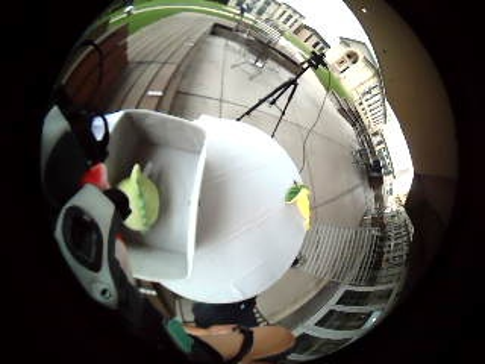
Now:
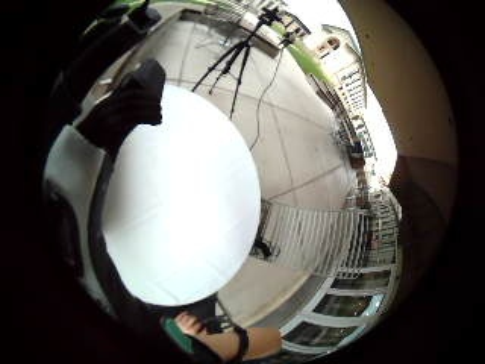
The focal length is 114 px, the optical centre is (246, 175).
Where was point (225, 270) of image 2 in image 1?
[280, 266]
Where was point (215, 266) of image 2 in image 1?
[276, 263]
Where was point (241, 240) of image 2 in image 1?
[294, 244]
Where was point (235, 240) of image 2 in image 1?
[290, 244]
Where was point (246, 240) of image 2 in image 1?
[296, 244]
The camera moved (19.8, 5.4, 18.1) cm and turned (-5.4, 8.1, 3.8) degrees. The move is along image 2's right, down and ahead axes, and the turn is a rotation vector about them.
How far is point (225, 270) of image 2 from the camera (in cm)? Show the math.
In image 1: (280, 266)
Lens distortion: too large to triangulate
Estimated depth ≈ 31.5 cm
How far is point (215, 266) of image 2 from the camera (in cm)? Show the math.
In image 1: (276, 263)
Lens distortion: too large to triangulate
Estimated depth ≈ 30.3 cm
